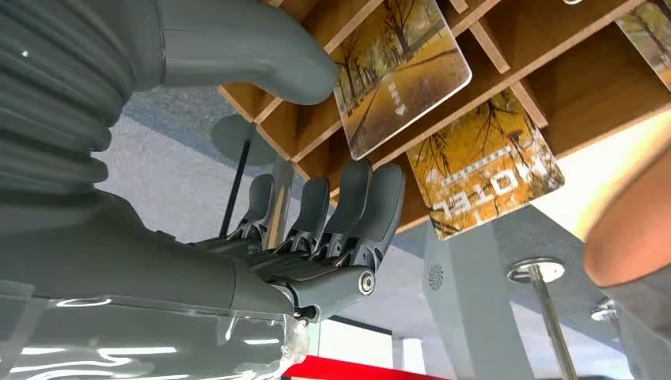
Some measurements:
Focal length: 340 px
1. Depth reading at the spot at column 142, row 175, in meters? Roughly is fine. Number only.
1.5
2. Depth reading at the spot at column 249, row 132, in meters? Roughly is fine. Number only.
1.3
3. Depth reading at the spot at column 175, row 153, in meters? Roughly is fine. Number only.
1.4
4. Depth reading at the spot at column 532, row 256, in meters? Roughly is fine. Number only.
2.0
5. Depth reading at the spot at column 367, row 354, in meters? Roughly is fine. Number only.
2.9
